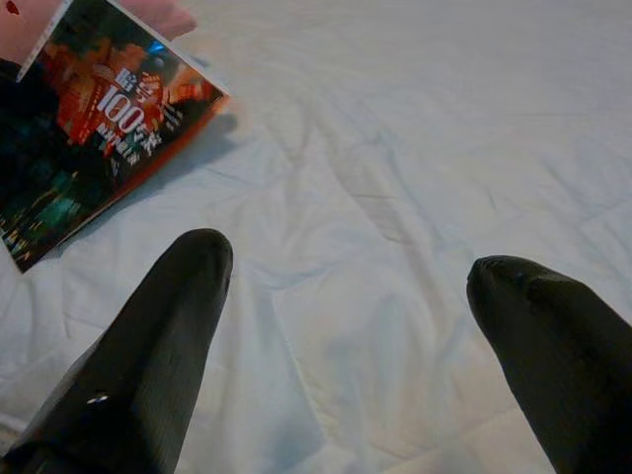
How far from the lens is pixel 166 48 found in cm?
32.2

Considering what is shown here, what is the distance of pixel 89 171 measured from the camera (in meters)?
0.318

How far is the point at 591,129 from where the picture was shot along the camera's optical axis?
1.126ft

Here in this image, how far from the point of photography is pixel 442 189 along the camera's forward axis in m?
0.305

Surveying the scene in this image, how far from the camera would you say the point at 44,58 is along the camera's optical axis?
0.342 m

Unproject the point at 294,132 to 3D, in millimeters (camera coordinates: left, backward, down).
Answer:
(18, -366, -93)

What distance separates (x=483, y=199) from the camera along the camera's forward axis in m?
0.295

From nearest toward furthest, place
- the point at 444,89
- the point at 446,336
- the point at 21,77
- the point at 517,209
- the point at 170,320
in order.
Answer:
the point at 170,320, the point at 446,336, the point at 517,209, the point at 21,77, the point at 444,89

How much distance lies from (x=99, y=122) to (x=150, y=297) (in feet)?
1.027

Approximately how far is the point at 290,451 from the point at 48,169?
291mm

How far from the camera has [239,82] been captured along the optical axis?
1.435 feet

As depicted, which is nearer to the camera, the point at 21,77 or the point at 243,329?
the point at 243,329

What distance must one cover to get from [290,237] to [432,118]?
0.622 ft

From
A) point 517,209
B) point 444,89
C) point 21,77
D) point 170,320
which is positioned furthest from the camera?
point 444,89

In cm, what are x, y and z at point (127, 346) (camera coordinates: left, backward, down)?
(2.8, -6.1, 1.7)

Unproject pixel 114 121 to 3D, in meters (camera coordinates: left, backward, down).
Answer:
(0.162, -0.324, -0.092)

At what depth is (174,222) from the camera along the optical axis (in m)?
0.298

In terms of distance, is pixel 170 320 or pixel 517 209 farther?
pixel 517 209

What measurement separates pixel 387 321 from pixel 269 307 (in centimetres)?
7.2

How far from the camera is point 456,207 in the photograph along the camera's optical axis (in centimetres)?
29.1

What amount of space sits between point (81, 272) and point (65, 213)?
2.28 inches

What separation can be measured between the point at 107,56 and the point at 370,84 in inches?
9.79

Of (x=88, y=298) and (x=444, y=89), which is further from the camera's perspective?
(x=444, y=89)
